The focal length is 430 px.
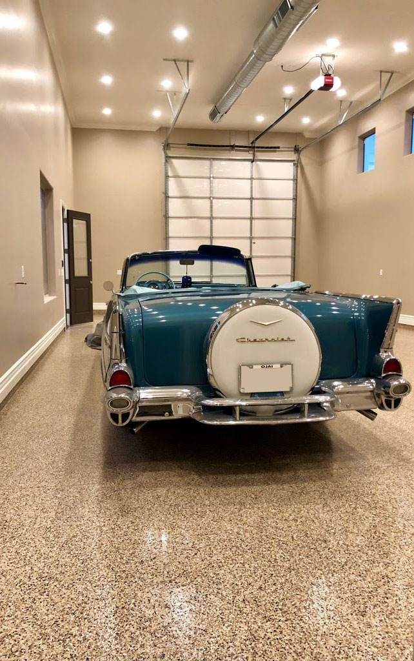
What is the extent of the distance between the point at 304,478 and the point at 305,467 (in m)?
0.14

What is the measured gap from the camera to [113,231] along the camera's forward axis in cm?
1197

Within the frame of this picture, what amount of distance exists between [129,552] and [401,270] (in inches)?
351

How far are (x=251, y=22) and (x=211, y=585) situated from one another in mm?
7630

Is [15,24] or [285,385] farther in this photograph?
[15,24]

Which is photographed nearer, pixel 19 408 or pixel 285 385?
pixel 285 385

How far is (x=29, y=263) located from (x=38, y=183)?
51.8 inches

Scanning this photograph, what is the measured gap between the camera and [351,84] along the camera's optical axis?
9086 mm

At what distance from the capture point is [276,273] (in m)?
12.7

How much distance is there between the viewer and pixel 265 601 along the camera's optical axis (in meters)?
1.35

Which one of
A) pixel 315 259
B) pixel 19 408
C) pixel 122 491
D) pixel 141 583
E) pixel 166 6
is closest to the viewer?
pixel 141 583

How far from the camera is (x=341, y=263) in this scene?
1164 cm

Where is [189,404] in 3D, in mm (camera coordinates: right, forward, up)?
(-83, 2117, -360)

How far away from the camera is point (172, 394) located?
6.96ft

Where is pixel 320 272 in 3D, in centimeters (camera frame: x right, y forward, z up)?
(336, 1282, 172)

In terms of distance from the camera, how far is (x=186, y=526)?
1.77 metres

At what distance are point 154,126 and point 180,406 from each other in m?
11.4

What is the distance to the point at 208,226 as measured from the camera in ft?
40.0

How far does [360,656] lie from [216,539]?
0.65 metres

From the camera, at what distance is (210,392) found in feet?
7.29

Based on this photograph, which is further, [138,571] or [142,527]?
[142,527]

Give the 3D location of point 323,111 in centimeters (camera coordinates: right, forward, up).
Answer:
(292, 1088, 547)

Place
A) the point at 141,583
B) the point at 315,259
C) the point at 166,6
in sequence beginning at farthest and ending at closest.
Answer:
the point at 315,259 → the point at 166,6 → the point at 141,583
